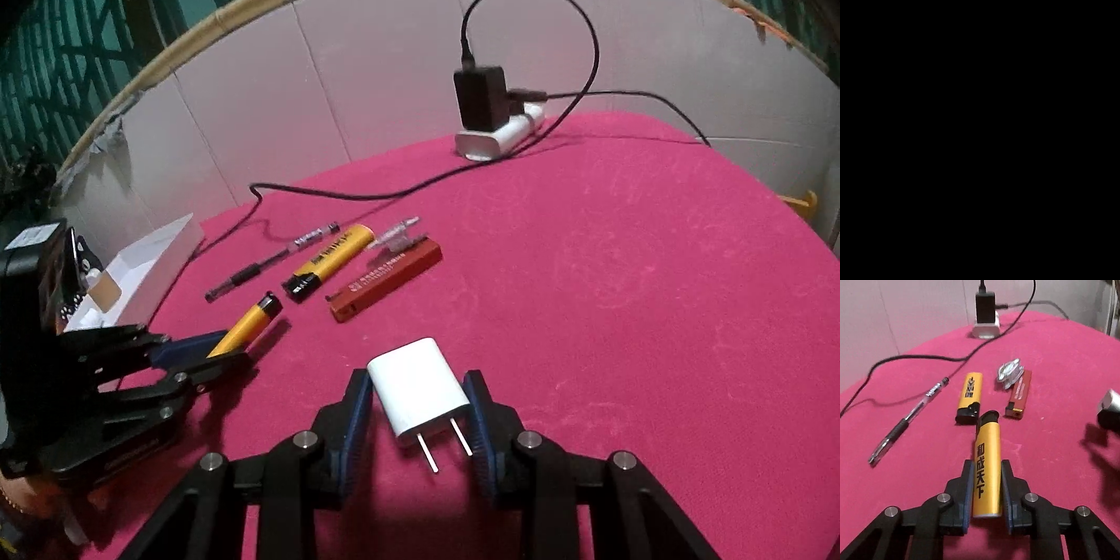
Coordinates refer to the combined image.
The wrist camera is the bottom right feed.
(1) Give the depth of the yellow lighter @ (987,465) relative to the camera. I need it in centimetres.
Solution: approx. 11.0cm
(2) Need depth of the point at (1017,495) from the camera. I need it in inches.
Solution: approx. 3.2in
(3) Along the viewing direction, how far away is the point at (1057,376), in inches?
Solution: approx. 8.9in
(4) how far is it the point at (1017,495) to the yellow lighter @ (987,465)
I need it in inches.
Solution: approx. 1.3in
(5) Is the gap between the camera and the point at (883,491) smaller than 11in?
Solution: yes
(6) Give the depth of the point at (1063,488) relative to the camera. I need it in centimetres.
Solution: approx. 12.5cm
